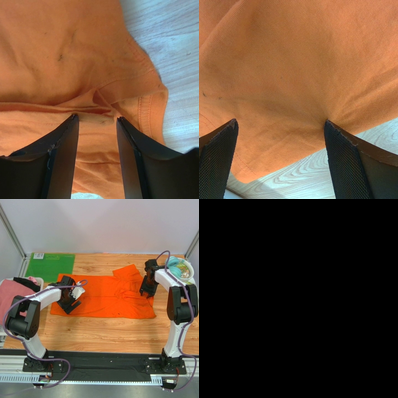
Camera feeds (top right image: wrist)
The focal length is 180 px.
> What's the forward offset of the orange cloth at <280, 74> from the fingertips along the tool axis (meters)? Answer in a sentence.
In the gripper's forward direction, the gap from the tips to the orange cloth at <280, 74> measures 0.011 m.
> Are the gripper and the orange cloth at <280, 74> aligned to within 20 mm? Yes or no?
no
